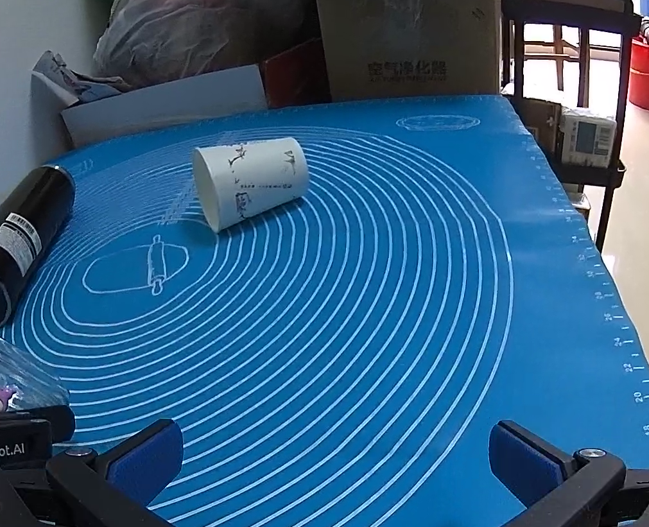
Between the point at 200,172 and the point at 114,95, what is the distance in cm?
39.6

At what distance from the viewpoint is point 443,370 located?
0.227 metres

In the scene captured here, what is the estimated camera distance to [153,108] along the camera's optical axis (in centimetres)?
63.5

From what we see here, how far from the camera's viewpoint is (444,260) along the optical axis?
0.980ft

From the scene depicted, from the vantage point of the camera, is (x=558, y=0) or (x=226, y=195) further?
(x=558, y=0)

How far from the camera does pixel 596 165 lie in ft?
2.113

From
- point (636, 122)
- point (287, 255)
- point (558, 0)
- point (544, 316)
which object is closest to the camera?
point (544, 316)

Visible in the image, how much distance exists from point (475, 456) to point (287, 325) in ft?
0.428

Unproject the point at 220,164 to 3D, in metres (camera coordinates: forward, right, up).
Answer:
(0.335, -0.074, 0.072)

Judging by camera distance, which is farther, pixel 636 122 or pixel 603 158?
pixel 636 122

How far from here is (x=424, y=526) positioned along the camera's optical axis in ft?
0.537

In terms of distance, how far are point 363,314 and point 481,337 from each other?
68 mm

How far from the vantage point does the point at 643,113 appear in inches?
65.89

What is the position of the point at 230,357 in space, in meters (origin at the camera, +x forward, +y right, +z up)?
(0.259, -0.053, -0.051)

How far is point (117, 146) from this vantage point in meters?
0.627

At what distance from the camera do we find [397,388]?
22.3 cm

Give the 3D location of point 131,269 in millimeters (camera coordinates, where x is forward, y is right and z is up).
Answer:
(352, -149, -2)

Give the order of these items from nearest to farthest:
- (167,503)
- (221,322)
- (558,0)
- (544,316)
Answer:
(167,503) → (544,316) → (221,322) → (558,0)

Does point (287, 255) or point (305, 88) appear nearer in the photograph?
point (287, 255)

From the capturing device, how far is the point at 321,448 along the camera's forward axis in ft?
0.665

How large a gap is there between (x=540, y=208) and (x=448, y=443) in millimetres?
213

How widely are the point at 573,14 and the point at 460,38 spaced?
17.2 cm

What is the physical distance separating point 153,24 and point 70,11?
232mm
